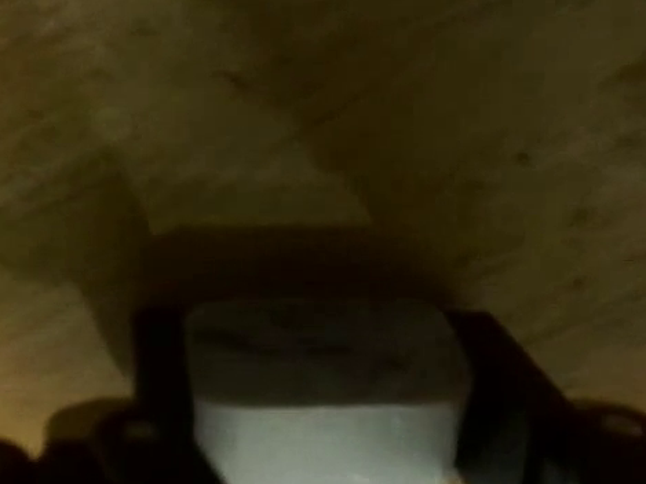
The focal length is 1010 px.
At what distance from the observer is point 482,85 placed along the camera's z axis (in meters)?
0.154

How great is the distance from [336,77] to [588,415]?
5.8 centimetres

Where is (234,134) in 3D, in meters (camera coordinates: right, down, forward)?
(-0.013, -0.016, 0.151)

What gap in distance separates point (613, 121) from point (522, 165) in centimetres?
1.4

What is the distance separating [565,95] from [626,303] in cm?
4.1

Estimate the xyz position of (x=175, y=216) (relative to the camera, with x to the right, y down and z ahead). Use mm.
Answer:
(-23, -4, 156)

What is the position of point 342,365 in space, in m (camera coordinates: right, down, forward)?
(0.003, 0.018, 0.150)

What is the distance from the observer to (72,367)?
6.56 inches

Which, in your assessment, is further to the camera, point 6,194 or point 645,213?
point 645,213

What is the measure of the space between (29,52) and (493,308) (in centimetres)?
8.6

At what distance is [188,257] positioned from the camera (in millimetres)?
160

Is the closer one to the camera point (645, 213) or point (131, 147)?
point (131, 147)

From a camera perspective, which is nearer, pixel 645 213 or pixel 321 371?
pixel 321 371

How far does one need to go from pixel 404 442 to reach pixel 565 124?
5.3cm

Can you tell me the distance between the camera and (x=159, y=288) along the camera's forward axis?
0.162 m

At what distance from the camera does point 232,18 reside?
14.2 cm

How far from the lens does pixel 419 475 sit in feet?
0.497

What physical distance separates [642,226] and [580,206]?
0.011m

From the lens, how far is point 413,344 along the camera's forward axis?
0.156 metres

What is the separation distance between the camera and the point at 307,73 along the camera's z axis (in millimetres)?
148

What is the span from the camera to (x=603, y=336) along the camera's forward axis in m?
0.182
